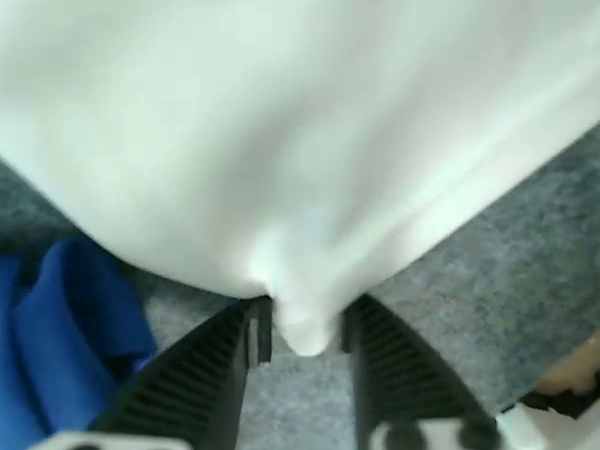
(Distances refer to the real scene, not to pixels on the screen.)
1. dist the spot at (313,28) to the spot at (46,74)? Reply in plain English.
Looks like 6.3 cm.
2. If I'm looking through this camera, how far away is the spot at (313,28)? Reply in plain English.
Somewhere near 10.9 cm.
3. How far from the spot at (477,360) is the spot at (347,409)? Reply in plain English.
I'd say 4.4 cm.
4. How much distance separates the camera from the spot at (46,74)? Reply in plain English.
Approximately 10.4 cm.
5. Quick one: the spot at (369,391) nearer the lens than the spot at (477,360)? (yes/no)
yes
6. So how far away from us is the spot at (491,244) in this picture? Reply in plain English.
The spot at (491,244) sits about 12.4 cm away.
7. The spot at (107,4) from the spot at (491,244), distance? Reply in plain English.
11.2 cm
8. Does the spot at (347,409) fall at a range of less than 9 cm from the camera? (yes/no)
no
